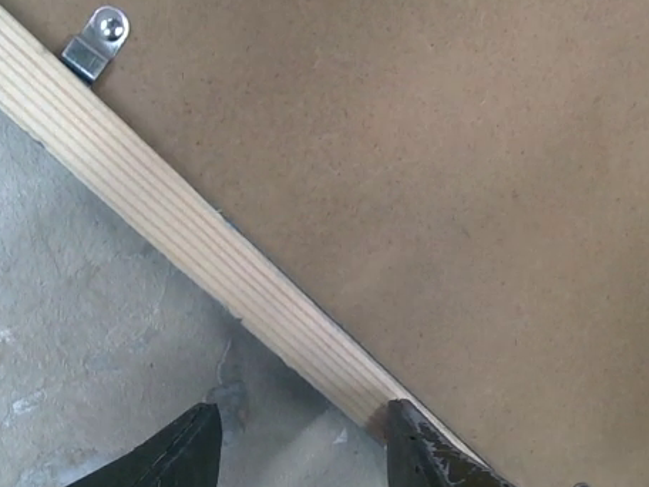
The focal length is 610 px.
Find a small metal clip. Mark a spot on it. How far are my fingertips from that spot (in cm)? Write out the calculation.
Where the fingertips would meet: at (302, 415), depth ≈ 14.8 cm
Small metal clip: at (93, 46), depth ≈ 12.7 cm
Forward = object depth − fingertip depth = 12.7 − 14.8 = -2.1 cm
Right of the fingertips ≈ -4.3 cm
Down from the fingertips ≈ -8.1 cm
Total distance = √(forward² + right² + down²) = √((-2.1)² + (-4.3)² + (-8.1)²) = 9.4 cm
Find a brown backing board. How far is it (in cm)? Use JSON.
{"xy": [575, 167], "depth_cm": 16.2}
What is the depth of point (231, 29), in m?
0.13
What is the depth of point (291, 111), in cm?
14.1
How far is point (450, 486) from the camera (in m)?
0.09
